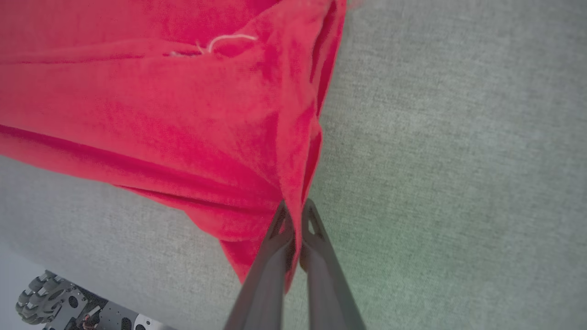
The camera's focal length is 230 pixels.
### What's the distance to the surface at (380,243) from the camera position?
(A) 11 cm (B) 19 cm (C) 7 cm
(A) 11 cm

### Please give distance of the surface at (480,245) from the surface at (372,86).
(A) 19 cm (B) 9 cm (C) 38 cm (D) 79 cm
(B) 9 cm

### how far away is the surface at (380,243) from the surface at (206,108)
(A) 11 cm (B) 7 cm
(A) 11 cm

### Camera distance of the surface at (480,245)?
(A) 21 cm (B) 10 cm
(B) 10 cm

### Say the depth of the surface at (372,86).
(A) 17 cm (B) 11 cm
(B) 11 cm

